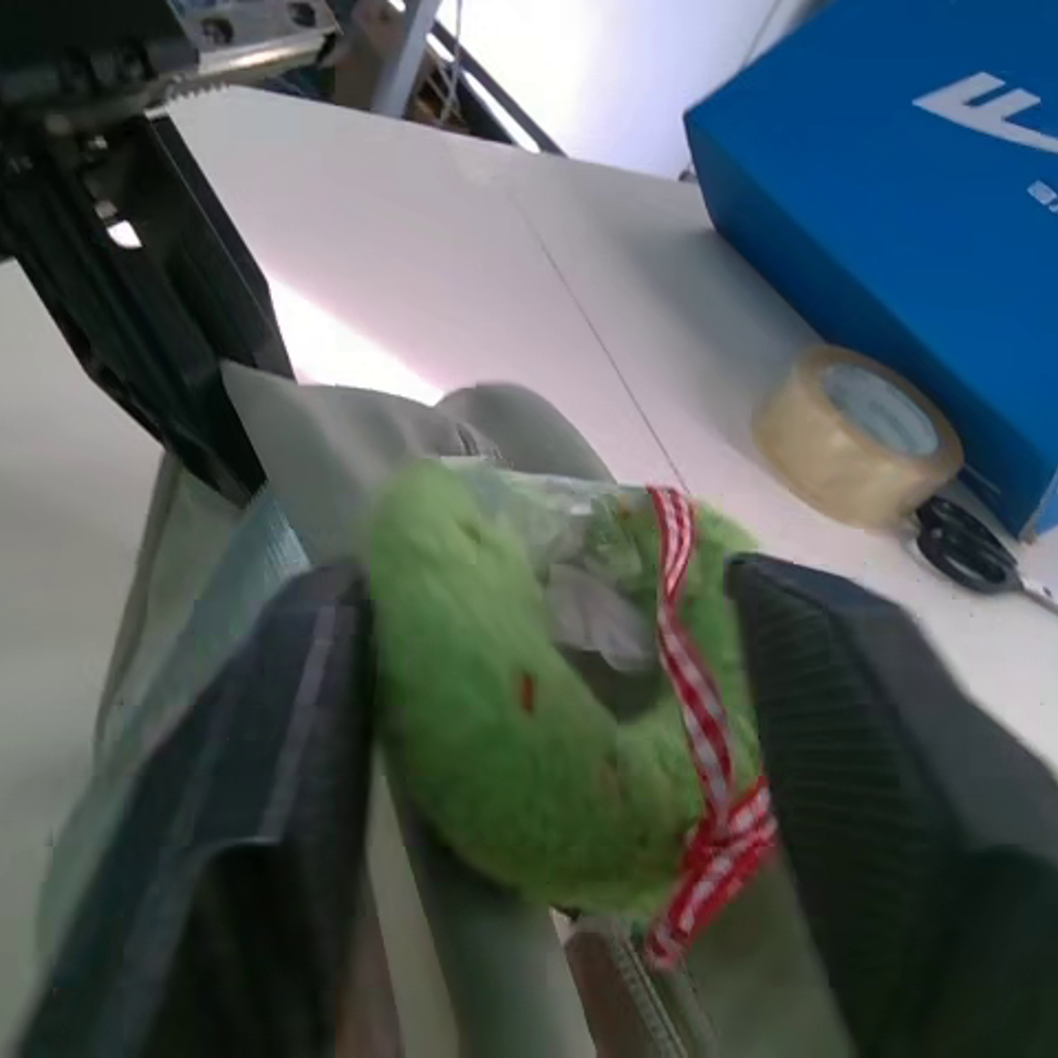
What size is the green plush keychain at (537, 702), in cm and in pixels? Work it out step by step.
Actual size ≈ 5.4 cm
Edge pixels: (522, 476), (552, 905)
Size in the image = √((552 - 522)² + (905 - 476)²) = 430 px
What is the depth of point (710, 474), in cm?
45.5
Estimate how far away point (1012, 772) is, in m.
0.06
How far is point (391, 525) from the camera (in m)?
0.10
